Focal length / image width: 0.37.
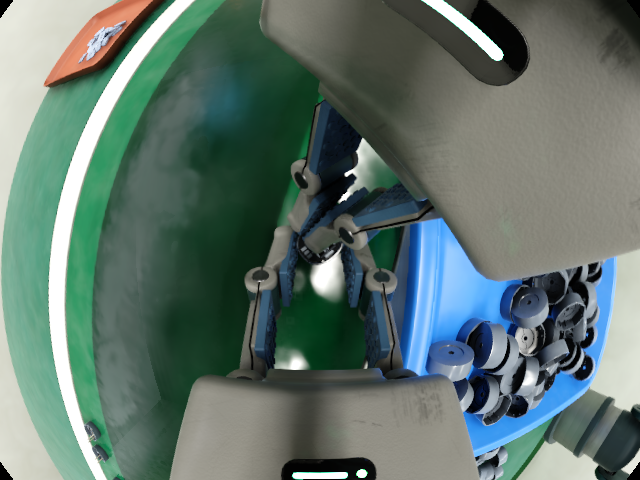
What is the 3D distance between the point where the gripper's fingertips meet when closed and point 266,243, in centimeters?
4.3

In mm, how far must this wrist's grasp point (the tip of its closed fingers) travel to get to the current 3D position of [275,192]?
58

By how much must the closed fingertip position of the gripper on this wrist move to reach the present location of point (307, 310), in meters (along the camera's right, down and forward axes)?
(-0.009, 0.038, 0.019)

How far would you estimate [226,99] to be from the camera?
0.164 metres

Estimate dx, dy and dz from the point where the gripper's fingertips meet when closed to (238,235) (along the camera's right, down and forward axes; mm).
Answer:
(-57, -13, 21)

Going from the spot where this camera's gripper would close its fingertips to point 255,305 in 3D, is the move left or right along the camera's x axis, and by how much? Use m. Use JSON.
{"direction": "left", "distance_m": 0.025}

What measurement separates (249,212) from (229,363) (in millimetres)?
114

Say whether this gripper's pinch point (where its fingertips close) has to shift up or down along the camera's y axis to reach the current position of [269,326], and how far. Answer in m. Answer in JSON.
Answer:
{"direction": "down", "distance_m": 0.022}

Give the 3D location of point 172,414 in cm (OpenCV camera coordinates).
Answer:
(-13.8, 16.4, 14.6)

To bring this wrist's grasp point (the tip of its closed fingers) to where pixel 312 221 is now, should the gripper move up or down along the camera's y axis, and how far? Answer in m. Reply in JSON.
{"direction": "up", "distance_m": 0.019}

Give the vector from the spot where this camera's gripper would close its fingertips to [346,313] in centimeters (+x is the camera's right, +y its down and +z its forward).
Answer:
(1.8, 4.1, 2.0)

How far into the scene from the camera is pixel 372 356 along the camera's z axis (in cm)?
8.2

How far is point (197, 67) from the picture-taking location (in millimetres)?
166

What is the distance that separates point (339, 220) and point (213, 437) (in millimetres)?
78

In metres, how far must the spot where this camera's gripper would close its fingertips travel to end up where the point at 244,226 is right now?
0.060

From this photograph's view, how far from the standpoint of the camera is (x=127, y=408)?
14.3 cm

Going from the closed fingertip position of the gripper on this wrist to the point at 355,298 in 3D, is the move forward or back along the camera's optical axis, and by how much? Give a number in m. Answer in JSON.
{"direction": "back", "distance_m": 0.021}

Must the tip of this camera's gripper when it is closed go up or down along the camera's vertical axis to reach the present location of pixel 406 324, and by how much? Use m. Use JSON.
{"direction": "down", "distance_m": 0.037}

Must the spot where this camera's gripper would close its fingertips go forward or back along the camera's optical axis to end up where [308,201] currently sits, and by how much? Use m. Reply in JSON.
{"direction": "back", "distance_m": 0.037}
